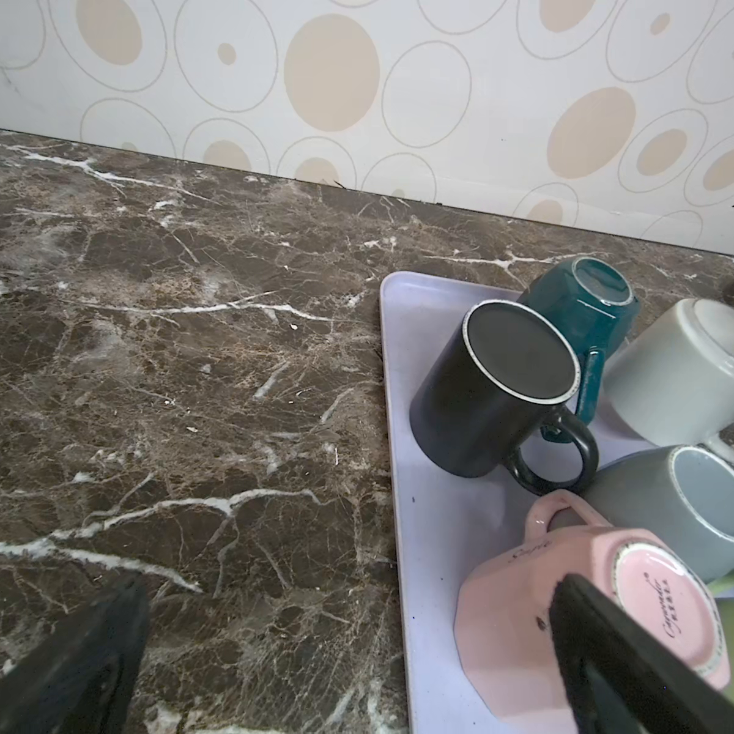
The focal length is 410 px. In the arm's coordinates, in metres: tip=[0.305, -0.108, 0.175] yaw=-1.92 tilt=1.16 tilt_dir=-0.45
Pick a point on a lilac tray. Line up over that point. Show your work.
Lilac tray: at (459, 518)
Spot straight below the gripper: (272, 675)
Offset right in the picture ≈ 0.122 m
Offset up in the picture ≈ 0.085 m
Picture right, in the arm's axes = (cos(yaw), sin(yaw)) = (cos(-1.92), sin(-1.92)) = (-0.342, -0.940)
Picture up, in the arm's axes = (-sin(yaw), cos(yaw)) = (0.940, -0.342)
Move = offset right * picture right + offset up * picture up = 0.122 * (-0.342, -0.940) + 0.085 * (0.940, -0.342) = (0.038, -0.144) m
Goal = tip + move = (0.305, -0.108) + (0.038, -0.144) = (0.343, -0.252) m
Distance to move = sqrt(0.038^2 + (-0.144)^2) = 0.149 m
Lined up before moving (within 0.02 m)? 0.149 >= 0.02, so no
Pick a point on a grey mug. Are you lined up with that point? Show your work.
Grey mug: at (671, 490)
Spot straight below the gripper: (272, 675)
Offset right in the picture ≈ 0.191 m
Offset up in the picture ≈ 0.068 m
Picture right, in the arm's axes = (cos(yaw), sin(yaw)) = (cos(-1.92), sin(-1.92)) = (-0.342, -0.940)
Picture up, in the arm's axes = (-sin(yaw), cos(yaw)) = (0.940, -0.342)
Move = offset right * picture right + offset up * picture up = 0.191 * (-0.342, -0.940) + 0.068 * (0.940, -0.342) = (-0.001, -0.203) m
Goal = tip + move = (0.305, -0.108) + (-0.001, -0.203) = (0.304, -0.311) m
Distance to move = sqrt((-0.001)^2 + (-0.203)^2) = 0.203 m
Lined up (within 0.02 m)? 0.203 >= 0.02, so no
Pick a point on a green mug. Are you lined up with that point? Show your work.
Green mug: at (582, 294)
Spot straight below the gripper: (272, 675)
Offset right in the picture ≈ 0.181 m
Offset up in the picture ≈ 0.194 m
Picture right, in the arm's axes = (cos(yaw), sin(yaw)) = (cos(-1.92), sin(-1.92)) = (-0.342, -0.940)
Picture up, in the arm's axes = (-sin(yaw), cos(yaw)) = (0.940, -0.342)
Move = offset right * picture right + offset up * picture up = 0.181 * (-0.342, -0.940) + 0.194 * (0.940, -0.342) = (0.120, -0.236) m
Goal = tip + move = (0.305, -0.108) + (0.120, -0.236) = (0.425, -0.344) m
Distance to move = sqrt(0.120^2 + (-0.236)^2) = 0.265 m
Lined up (within 0.02 m)? 0.265 >= 0.02, so no
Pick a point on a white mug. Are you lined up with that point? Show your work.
White mug: at (700, 370)
Spot straight below the gripper: (272, 675)
Offset right in the picture ≈ 0.272 m
Offset up in the picture ≈ 0.156 m
Picture right, in the arm's axes = (cos(yaw), sin(yaw)) = (cos(-1.92), sin(-1.92)) = (-0.342, -0.940)
Picture up, in the arm's axes = (-sin(yaw), cos(yaw)) = (0.940, -0.342)
Move = offset right * picture right + offset up * picture up = 0.272 * (-0.342, -0.940) + 0.156 * (0.940, -0.342) = (0.054, -0.309) m
Goal = tip + move = (0.305, -0.108) + (0.054, -0.309) = (0.359, -0.417) m
Distance to move = sqrt(0.054^2 + (-0.309)^2) = 0.314 m
Lined up (within 0.02 m)? 0.314 >= 0.02, so no
